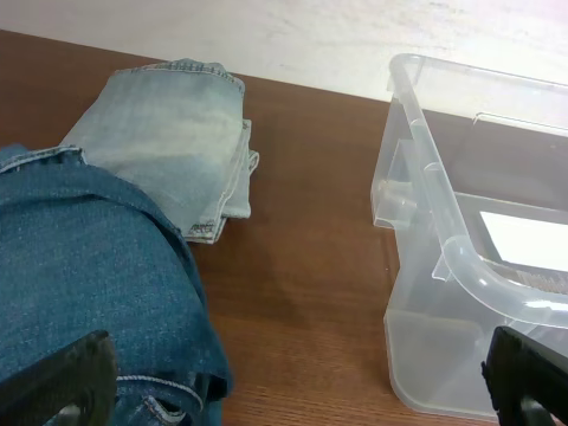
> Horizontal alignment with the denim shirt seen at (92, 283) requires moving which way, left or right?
Left.
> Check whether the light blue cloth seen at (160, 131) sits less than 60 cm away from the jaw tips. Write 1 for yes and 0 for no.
1
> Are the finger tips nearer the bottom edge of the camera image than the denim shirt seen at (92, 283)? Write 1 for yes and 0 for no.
1.
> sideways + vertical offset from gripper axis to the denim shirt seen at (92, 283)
Left by 10.2 cm, down by 3.8 cm.
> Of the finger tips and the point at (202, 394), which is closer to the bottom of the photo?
The point at (202, 394).
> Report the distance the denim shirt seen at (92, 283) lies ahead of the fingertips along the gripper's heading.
7.9 cm.
